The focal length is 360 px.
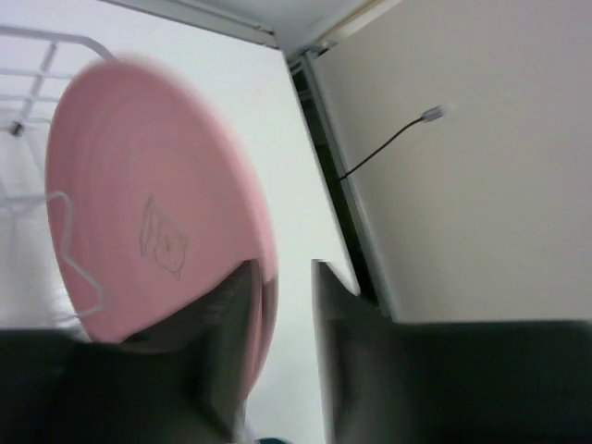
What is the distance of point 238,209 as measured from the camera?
0.175 meters

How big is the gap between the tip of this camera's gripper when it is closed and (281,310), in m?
0.341

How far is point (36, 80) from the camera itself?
31.7cm

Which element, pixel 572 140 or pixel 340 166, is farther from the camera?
pixel 340 166

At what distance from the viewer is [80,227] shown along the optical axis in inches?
9.81

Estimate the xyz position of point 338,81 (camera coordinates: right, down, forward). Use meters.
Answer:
(0.086, -0.314, 0.808)

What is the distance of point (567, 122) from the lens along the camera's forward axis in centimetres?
58.4

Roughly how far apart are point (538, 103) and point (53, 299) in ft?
2.377

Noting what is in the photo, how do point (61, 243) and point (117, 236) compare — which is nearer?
point (117, 236)

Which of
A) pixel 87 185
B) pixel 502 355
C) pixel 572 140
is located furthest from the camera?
pixel 572 140

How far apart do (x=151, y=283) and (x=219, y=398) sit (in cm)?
16.3

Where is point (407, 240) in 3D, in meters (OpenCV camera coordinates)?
(0.235, 0.040, 0.788)

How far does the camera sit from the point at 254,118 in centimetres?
53.0

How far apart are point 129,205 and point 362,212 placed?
65.2 centimetres

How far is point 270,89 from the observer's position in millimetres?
578

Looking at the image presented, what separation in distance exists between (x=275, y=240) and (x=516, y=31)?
53.4cm

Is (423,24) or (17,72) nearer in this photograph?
(17,72)

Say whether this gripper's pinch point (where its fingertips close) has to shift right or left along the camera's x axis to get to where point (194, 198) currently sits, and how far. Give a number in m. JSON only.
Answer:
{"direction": "left", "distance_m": 0.049}

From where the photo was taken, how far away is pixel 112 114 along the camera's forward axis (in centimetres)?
20.1

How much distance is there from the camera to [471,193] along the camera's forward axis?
2.272 feet

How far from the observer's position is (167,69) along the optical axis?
0.431 metres

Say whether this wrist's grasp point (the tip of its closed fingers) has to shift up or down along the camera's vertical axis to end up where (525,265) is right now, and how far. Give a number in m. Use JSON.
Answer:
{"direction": "down", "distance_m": 0.062}

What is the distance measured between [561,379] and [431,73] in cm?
76.0

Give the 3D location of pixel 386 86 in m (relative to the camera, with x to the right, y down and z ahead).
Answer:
(0.179, -0.281, 0.747)

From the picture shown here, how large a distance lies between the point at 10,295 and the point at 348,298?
0.286 metres

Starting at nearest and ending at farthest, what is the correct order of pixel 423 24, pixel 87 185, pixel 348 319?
1. pixel 348 319
2. pixel 87 185
3. pixel 423 24

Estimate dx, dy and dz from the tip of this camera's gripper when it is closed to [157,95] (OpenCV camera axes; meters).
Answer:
(-0.065, -0.083, 0.034)
